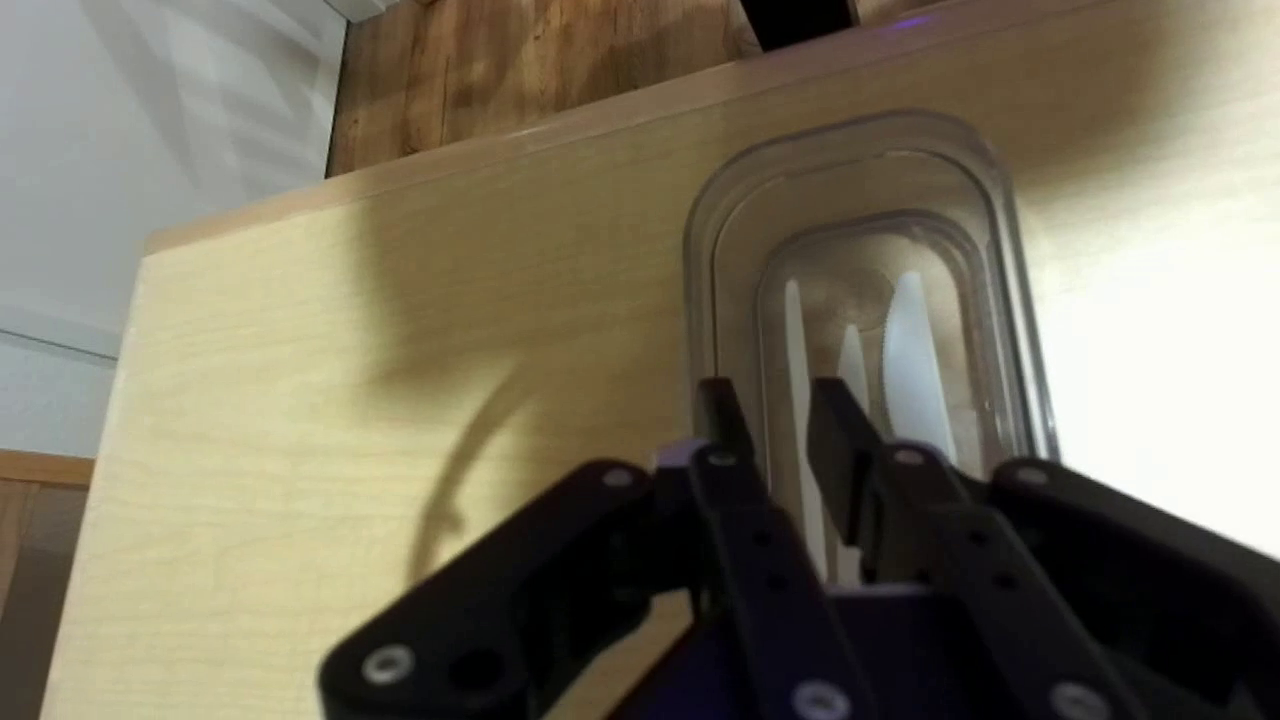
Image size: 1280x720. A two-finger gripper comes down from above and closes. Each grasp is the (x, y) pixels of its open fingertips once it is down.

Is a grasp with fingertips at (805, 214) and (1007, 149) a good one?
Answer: No

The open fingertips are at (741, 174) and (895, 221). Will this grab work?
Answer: No

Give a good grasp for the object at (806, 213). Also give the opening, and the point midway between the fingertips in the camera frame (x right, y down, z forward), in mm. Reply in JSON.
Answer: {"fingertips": [[823, 267], [866, 110]], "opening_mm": 54, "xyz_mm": [63, -55, 230]}

